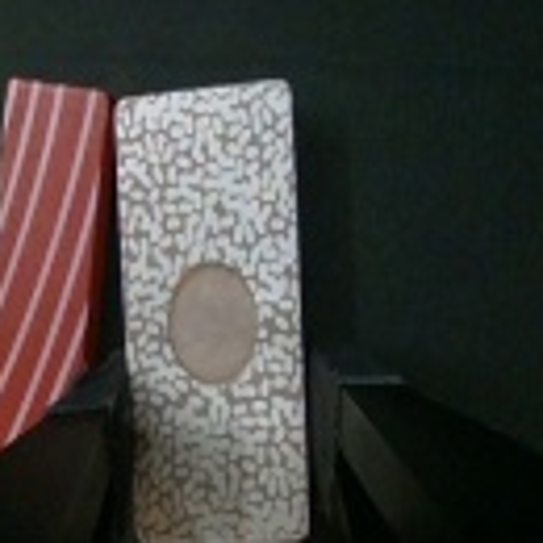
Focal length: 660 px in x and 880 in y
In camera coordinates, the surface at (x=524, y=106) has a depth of 0.154 meters.
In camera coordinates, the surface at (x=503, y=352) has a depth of 0.155 meters.
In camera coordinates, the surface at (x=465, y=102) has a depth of 0.155 meters.
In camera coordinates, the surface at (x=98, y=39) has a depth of 0.159 meters.
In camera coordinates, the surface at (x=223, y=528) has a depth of 0.127 meters.
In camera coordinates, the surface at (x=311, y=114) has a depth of 0.157 meters.
